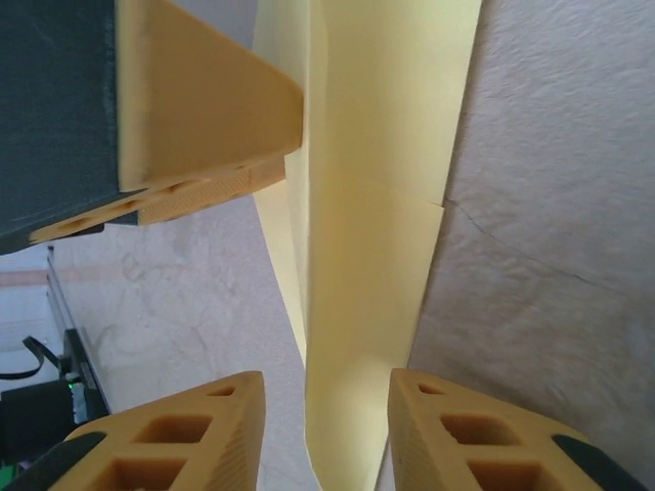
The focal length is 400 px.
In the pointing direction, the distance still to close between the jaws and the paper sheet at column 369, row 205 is 0.030 m.
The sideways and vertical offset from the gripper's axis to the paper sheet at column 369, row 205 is 0.011 m to the right and 0.034 m up.
